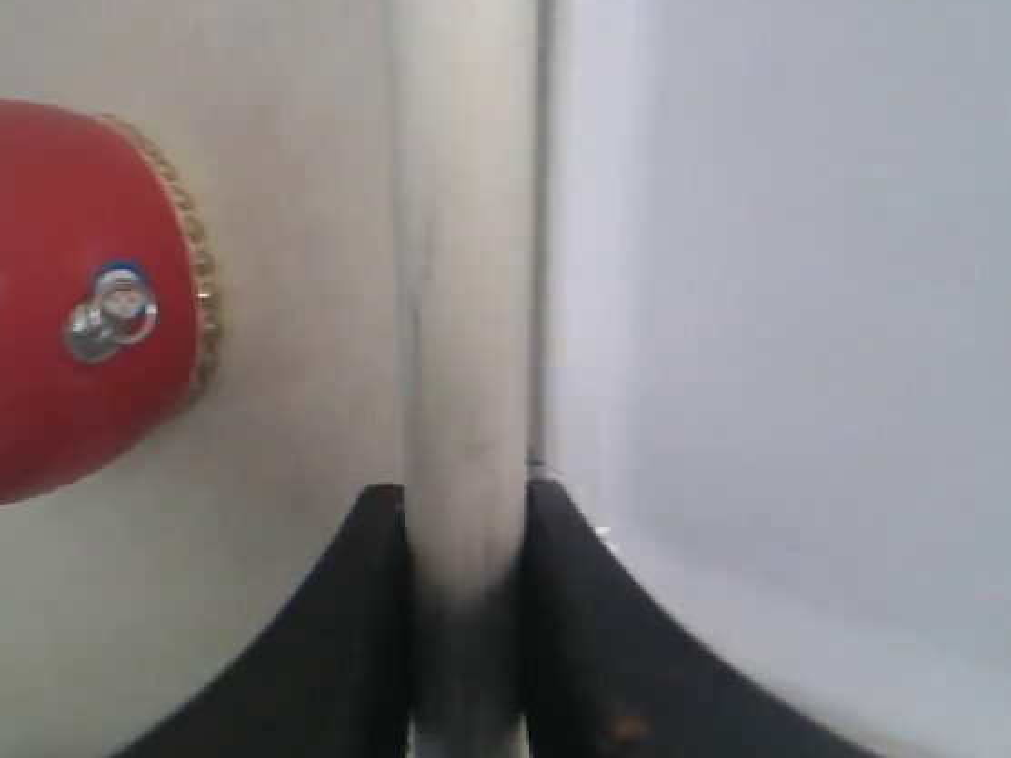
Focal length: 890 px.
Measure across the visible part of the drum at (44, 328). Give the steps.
Actual span ≈ 12.6 cm
Edge pixels: (44, 106), (44, 491)
Span in the image = 491 − 106 = 385 px
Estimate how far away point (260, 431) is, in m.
0.326
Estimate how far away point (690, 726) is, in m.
0.066
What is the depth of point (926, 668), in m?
0.182
